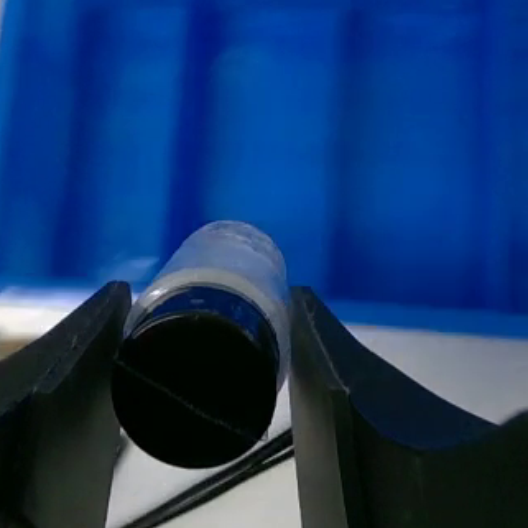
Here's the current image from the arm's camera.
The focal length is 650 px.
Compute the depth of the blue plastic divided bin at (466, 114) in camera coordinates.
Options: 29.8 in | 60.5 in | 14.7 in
14.7 in
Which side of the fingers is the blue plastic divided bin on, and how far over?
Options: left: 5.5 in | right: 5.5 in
right: 5.5 in
